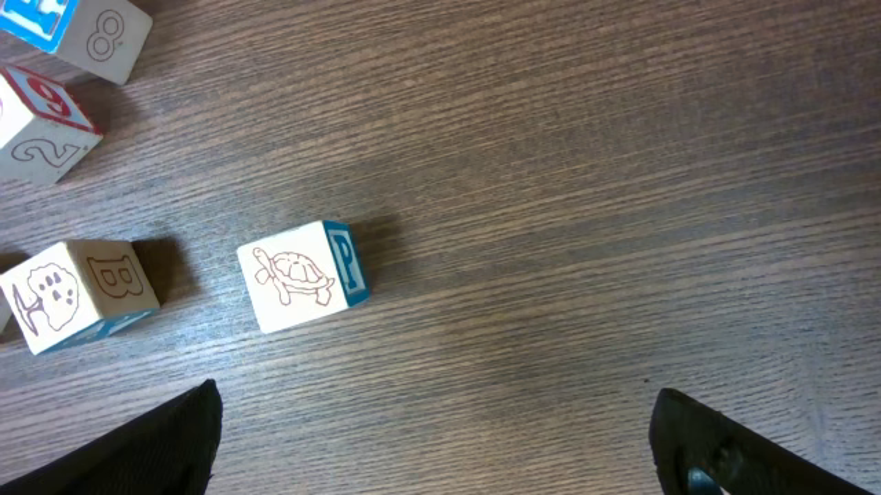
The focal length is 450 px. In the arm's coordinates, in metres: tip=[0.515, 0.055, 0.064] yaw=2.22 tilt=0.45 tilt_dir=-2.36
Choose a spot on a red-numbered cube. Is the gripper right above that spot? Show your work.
Red-numbered cube: at (50, 135)
Where the gripper would land: (450, 343)
Error right in the picture: about -0.146 m
Error up in the picture: about 0.077 m
Picture right, in the arm's axes = (cos(yaw), sin(yaw)) = (cos(2.22), sin(2.22)) = (-0.605, 0.797)
Picture up, in the arm's axes = (-sin(yaw), cos(yaw)) = (-0.797, -0.605)
Move = error right * picture right + error up * picture up = -0.146 * (-0.605, 0.797) + 0.077 * (-0.797, -0.605) = (0.027, -0.163) m
New position = tip + move = (0.515, 0.055) + (0.027, -0.163) = (0.542, -0.108) m
Distance to move = sqrt(0.027^2 + (-0.163)^2) = 0.165 m
Lined up (within 0.02 m)? 0.165 >= 0.02, so no
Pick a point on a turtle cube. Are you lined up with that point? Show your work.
Turtle cube: at (300, 263)
Where the gripper would land: (450, 343)
Error right in the picture: about -0.046 m
Error up in the picture: about 0.031 m
Picture right, in the arm's axes = (cos(yaw), sin(yaw)) = (cos(2.22), sin(2.22)) = (-0.605, 0.797)
Picture up, in the arm's axes = (-sin(yaw), cos(yaw)) = (-0.797, -0.605)
Move = error right * picture right + error up * picture up = -0.046 * (-0.605, 0.797) + 0.031 * (-0.797, -0.605) = (0.003, -0.055) m
New position = tip + move = (0.515, 0.055) + (0.003, -0.055) = (0.518, 0.000) m
Distance to move = sqrt(0.003^2 + (-0.055)^2) = 0.055 m
Lined up (within 0.02 m)? 0.055 >= 0.02, so no
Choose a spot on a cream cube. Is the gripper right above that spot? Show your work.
Cream cube: at (77, 290)
Where the gripper would land: (450, 343)
Error right in the picture: about -0.125 m
Error up in the picture: about 0.021 m
Picture right, in the arm's axes = (cos(yaw), sin(yaw)) = (cos(2.22), sin(2.22)) = (-0.605, 0.797)
Picture up, in the arm's axes = (-sin(yaw), cos(yaw)) = (-0.797, -0.605)
Move = error right * picture right + error up * picture up = -0.125 * (-0.605, 0.797) + 0.021 * (-0.797, -0.605) = (0.059, -0.112) m
New position = tip + move = (0.515, 0.055) + (0.059, -0.112) = (0.574, -0.057) m
Distance to move = sqrt(0.059^2 + (-0.112)^2) = 0.127 m
Lined up (within 0.02 m)? 0.127 >= 0.02, so no
